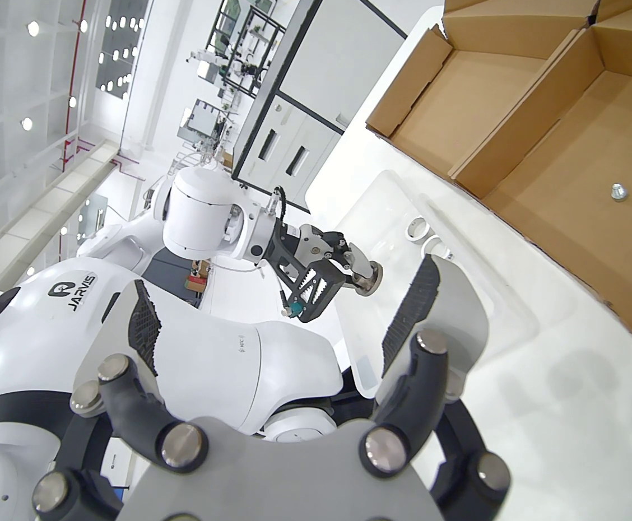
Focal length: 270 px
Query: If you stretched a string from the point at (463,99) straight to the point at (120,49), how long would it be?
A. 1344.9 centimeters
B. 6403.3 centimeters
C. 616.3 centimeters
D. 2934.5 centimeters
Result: C.
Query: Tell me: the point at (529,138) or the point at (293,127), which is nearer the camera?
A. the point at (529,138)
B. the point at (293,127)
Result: A.
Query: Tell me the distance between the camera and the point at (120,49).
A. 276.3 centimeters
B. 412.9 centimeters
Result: B.
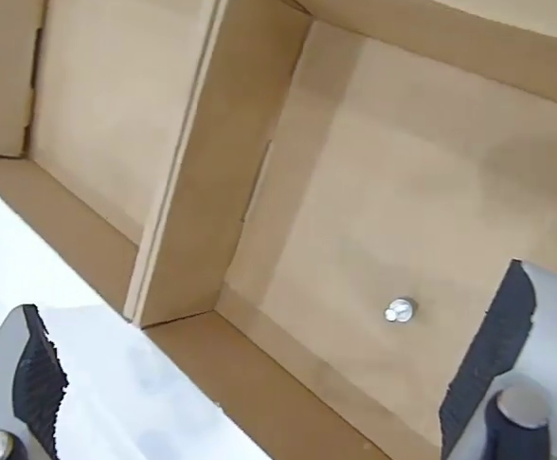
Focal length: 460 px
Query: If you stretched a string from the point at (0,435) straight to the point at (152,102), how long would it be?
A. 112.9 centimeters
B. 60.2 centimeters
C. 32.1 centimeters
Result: C.
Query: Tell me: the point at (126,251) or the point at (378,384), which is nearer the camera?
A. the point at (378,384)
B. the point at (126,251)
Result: A.
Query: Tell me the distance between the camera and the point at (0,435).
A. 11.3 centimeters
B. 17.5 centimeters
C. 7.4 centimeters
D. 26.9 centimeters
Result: C.
